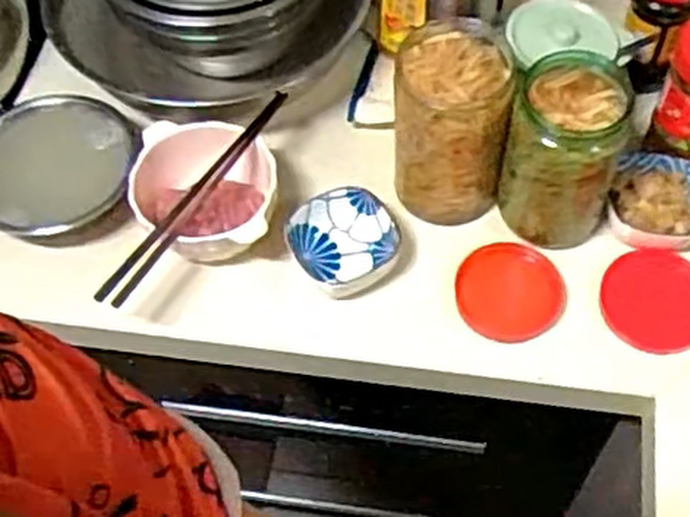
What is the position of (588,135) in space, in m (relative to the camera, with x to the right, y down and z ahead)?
(0.188, -0.095, 0.670)

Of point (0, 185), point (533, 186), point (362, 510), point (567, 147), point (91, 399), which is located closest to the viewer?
point (91, 399)

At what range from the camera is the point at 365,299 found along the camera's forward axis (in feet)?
2.553

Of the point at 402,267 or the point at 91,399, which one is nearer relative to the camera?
the point at 91,399

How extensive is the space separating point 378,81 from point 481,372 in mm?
324

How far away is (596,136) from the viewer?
2.194 ft

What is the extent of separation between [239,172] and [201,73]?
160 mm

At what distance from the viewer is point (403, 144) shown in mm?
758

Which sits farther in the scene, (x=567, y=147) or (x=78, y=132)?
(x=78, y=132)

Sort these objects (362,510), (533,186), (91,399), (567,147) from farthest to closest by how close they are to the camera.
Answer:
(362,510), (533,186), (567,147), (91,399)

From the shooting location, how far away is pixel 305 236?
2.606ft

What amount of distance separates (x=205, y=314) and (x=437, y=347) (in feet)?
0.659

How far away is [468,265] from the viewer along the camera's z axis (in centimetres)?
78.8

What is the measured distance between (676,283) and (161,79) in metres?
0.561

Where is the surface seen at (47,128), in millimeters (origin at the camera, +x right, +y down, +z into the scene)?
(-270, -119, 836)

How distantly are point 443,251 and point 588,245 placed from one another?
13.4 cm

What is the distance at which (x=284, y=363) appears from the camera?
2.565 feet

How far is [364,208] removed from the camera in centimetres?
80.1

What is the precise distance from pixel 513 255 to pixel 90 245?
1.231 feet

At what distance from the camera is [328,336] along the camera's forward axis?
30.18 inches

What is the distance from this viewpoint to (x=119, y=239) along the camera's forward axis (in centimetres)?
80.8

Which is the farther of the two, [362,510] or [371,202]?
[362,510]

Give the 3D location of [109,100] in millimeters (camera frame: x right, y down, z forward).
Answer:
(-217, -147, 841)
